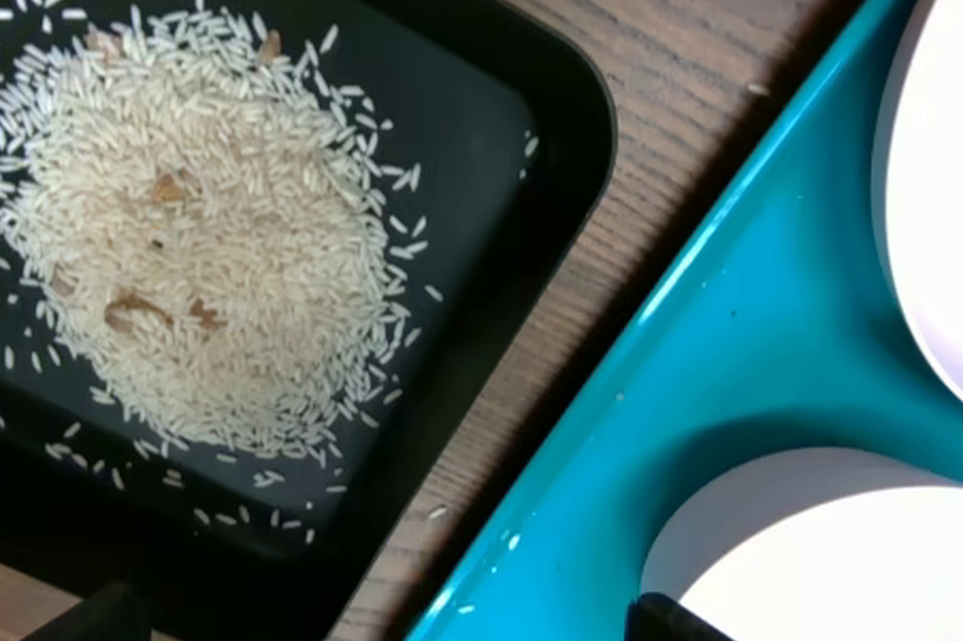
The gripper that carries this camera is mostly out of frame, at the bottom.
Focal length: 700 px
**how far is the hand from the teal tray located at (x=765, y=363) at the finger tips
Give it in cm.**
16.1

